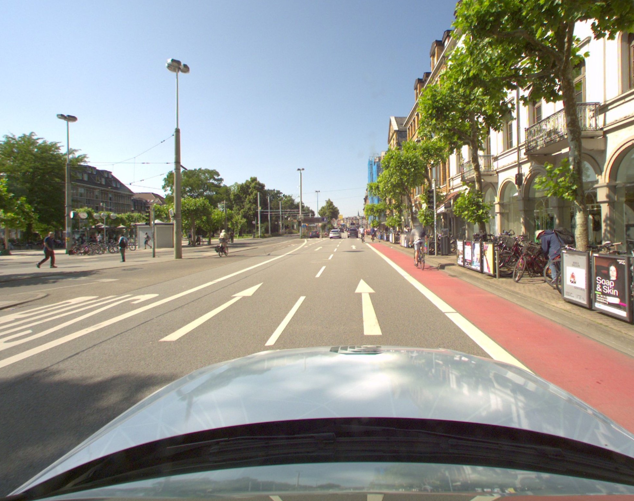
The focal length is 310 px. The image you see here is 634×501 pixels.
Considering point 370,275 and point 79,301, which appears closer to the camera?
point 79,301

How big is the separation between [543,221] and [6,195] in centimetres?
2587

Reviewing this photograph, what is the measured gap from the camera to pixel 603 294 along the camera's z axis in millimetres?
4623

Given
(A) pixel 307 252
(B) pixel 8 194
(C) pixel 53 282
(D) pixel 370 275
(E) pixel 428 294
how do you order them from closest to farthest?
1. (E) pixel 428 294
2. (D) pixel 370 275
3. (C) pixel 53 282
4. (B) pixel 8 194
5. (A) pixel 307 252

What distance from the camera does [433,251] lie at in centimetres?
1690

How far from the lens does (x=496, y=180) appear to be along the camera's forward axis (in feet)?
54.8

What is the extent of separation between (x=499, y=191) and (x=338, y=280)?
1280 cm

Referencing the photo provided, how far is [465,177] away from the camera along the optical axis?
18.7m

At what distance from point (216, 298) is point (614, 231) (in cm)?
1239

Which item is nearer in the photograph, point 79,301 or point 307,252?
point 79,301

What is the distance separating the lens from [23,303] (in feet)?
28.2

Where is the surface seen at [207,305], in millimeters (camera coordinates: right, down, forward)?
(-2274, 1125, 7138)

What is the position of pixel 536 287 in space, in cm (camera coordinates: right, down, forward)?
(508, 86, 684)

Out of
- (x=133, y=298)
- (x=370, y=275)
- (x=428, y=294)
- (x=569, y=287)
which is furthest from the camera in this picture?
(x=370, y=275)

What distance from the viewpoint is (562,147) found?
1070cm

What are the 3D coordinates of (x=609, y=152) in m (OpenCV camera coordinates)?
(9.65, -3.16, 9.15)

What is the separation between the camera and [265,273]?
11.8m

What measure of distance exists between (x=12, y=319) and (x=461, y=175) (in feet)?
67.8

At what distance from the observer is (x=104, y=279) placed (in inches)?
497

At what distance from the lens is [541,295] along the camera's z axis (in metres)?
6.07

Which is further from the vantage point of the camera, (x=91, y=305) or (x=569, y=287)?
(x=91, y=305)

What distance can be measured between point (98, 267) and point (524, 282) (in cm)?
1873

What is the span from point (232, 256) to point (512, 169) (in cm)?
1819
